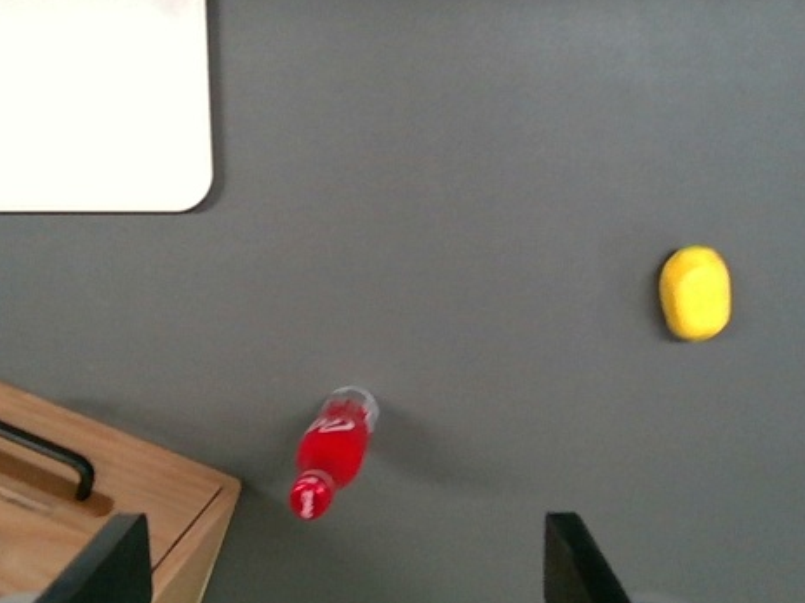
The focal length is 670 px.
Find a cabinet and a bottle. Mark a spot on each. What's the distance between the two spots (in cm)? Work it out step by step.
Cabinet: pixel (11, 504), depth ~ 49.6 cm
Bottle: pixel (334, 452), depth ~ 50.7 cm
Gap across the image ~ 24.4 cm
Depth gap = 50.7 - 49.6 = 1.1 cm
Distance = sqrt(gap across the image**2 + depth gap**2) = sqrt(24.4**2 + 1.1**2) = 24.4 cm
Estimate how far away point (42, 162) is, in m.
0.62
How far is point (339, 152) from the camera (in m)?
0.60
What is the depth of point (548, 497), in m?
0.64
